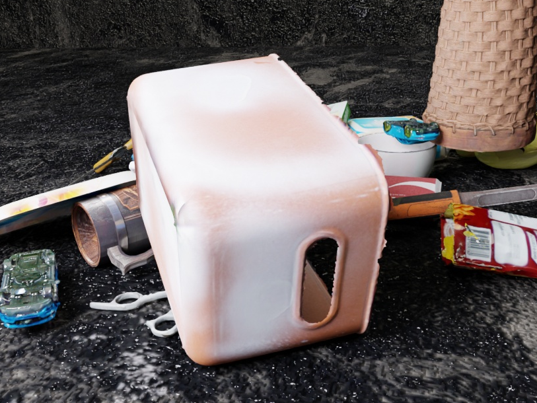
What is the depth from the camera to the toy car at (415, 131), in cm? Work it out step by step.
Edge pixels: (384, 132), (439, 129)
True size across the view ≈ 7.7 cm
Apparent size = √((439 − 384)² + (132 − 129)²) = 55 px
Focal length ≈ 610 px
Depth = focal length × true size ÷ apparent size = 610 × 7.7 ÷ 55 = 85.4 cm
